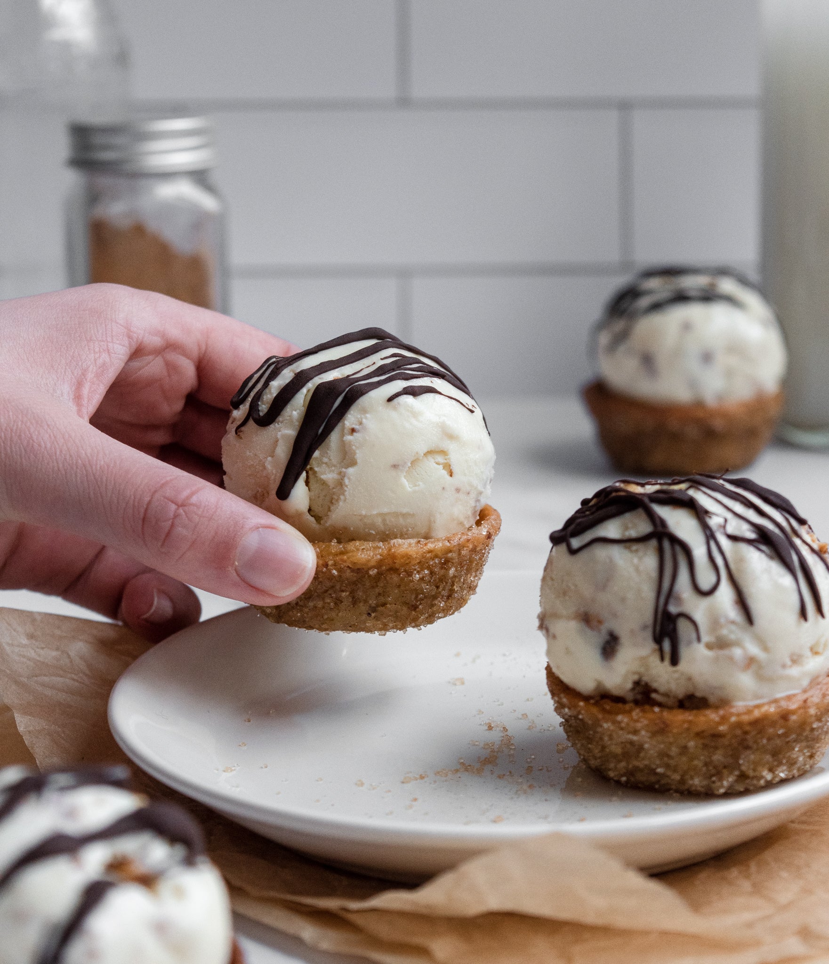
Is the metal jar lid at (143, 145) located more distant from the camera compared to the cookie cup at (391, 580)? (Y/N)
Y.
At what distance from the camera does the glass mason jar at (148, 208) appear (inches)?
28.1 in from the camera.
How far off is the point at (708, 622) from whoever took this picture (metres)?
Roughly 0.427 m from the viewpoint.
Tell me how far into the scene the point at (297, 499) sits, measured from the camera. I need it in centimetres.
I'd estimate 46.3 cm.
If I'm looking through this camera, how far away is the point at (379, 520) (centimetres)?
Roughly 46.6 cm from the viewpoint.
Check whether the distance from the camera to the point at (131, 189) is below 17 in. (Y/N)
N.
